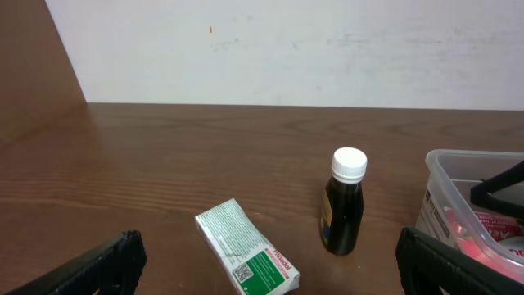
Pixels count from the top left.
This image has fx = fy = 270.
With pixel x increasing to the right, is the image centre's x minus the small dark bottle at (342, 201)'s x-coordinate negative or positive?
negative
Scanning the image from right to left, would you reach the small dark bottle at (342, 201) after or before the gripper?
before
